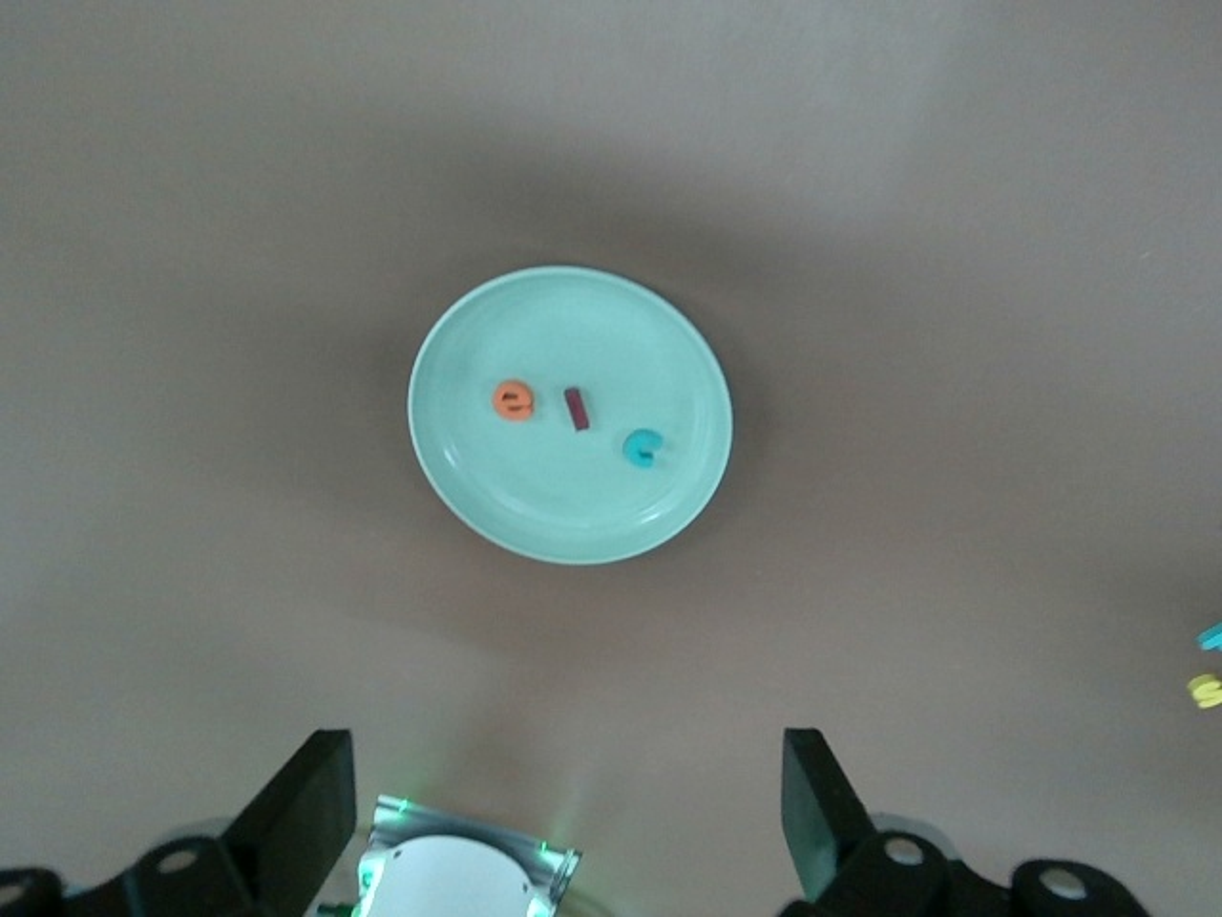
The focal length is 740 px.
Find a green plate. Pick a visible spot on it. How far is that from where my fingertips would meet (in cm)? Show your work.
Where the fingertips would meet: at (570, 746), depth ≈ 16.4 cm
Green plate: at (554, 491), depth ≈ 49.5 cm
Forward = object depth - fingertip depth = 49.5 - 16.4 = 33.1 cm
Right of the fingertips ≈ -3.1 cm
Down from the fingertips ≈ -4.6 cm
Total distance = sqrt(forward^2 + right^2 + down^2) = sqrt(33.1^2 + (-3.1)^2 + (-4.6)^2) = 33.6 cm
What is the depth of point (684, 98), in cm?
38.3
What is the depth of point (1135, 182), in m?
0.39
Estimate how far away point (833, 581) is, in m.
0.52
